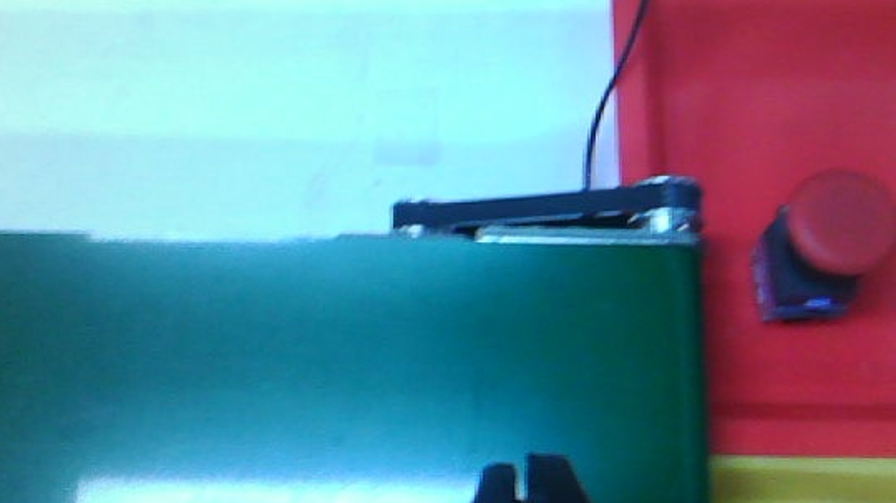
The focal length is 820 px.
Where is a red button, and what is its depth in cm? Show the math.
Pixel: (843, 218)
Edges: (844, 170), (844, 274)
Span in the image = 274 - 170 = 104 px
Actual span ~ 3.7 cm
Distance from the camera = focal length * actual span / span in the image = 820 * 3.7 / 104 = 29.2 cm
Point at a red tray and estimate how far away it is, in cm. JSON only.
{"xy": [784, 65], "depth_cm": 38.1}
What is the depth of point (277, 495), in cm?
26.6
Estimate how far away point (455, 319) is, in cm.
28.0
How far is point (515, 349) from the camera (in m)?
0.276
